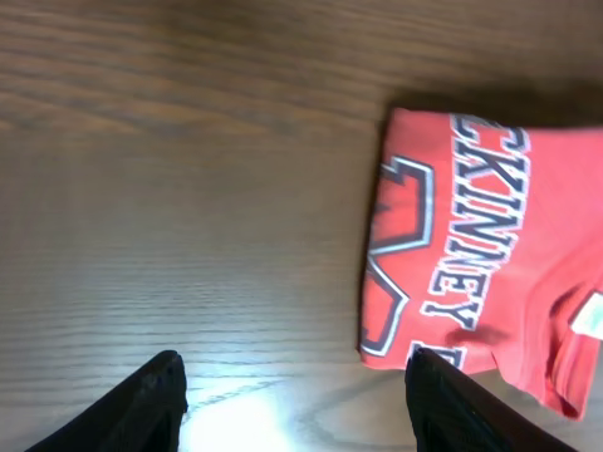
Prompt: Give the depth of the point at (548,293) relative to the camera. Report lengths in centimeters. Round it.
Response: 31 centimeters

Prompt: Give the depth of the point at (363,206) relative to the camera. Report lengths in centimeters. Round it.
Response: 31 centimeters

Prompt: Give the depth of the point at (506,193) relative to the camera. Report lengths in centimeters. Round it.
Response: 26 centimeters

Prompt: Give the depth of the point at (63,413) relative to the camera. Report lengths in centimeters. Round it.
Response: 27 centimeters

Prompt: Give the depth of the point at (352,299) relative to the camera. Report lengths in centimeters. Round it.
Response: 31 centimeters

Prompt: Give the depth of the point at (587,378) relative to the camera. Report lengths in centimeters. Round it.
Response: 34 centimeters

